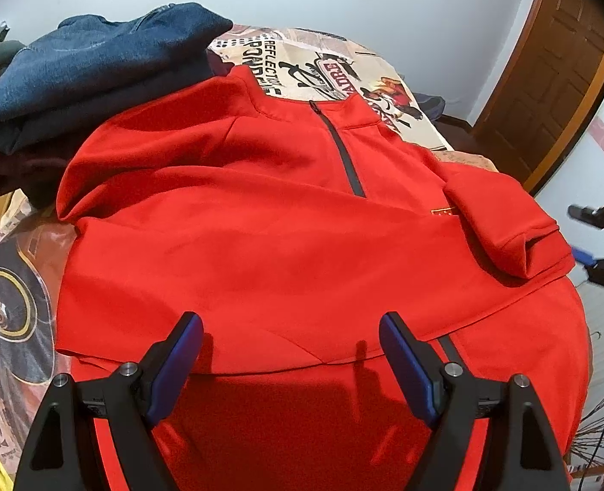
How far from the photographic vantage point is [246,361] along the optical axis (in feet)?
0.44

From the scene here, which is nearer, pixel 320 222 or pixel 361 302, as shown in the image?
pixel 361 302

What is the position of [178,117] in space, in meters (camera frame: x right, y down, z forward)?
(-0.103, -0.108, 0.184)

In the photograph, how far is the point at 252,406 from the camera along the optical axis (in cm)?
12.2

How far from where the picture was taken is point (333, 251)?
198mm

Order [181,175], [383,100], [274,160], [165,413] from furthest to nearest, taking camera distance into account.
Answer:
[383,100] → [274,160] → [181,175] → [165,413]

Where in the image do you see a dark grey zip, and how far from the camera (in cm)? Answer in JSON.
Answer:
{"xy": [343, 154], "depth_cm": 26.9}

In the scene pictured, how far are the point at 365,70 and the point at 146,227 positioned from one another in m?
0.61

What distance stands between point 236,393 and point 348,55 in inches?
27.70

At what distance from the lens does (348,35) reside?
107.3 centimetres

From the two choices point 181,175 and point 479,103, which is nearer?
point 181,175

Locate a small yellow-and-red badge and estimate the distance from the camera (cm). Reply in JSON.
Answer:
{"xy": [442, 211], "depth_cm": 25.5}

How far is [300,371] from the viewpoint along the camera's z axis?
0.458ft

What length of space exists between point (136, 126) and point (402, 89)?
636mm

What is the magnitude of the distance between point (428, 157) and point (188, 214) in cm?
32.0

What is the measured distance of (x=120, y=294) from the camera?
141mm

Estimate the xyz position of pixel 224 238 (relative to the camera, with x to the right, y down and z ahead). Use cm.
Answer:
(-5.5, -0.5, 18.2)

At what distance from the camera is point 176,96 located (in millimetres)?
172

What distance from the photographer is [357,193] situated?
0.828 feet
